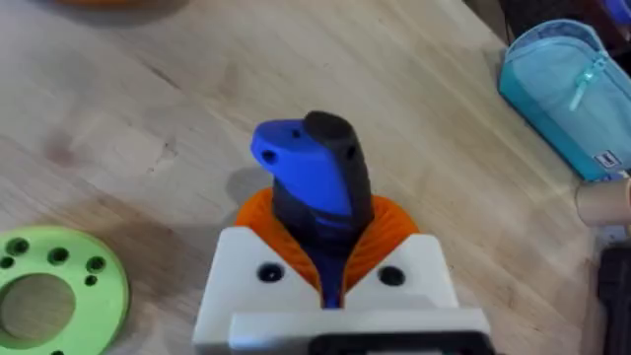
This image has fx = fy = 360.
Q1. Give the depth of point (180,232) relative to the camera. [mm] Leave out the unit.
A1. 255

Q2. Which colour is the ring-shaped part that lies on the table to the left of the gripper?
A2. Green

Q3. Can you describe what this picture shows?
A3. A gripper with white and orange fingers is around a blue and black object above a wooden table, with a green ring-shaped part on the left and a light blue zippered pouch at the upper right.

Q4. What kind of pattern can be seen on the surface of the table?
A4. The tabletop has a light wood grain pattern.

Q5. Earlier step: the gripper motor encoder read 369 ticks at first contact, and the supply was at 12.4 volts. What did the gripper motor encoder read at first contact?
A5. 369 ticks

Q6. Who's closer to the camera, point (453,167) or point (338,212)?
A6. point (338,212)

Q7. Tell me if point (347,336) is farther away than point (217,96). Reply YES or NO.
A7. NO

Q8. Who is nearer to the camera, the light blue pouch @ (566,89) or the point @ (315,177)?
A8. point @ (315,177)

